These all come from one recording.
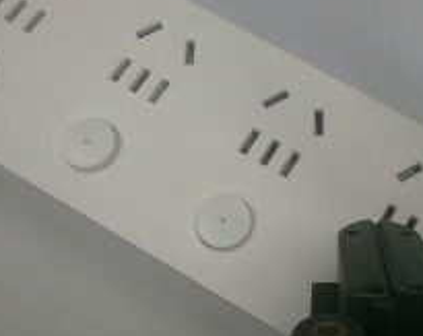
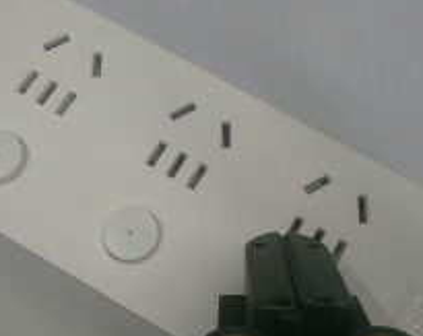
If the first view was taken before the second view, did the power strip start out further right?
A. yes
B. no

A

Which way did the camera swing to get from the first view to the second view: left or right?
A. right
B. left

A

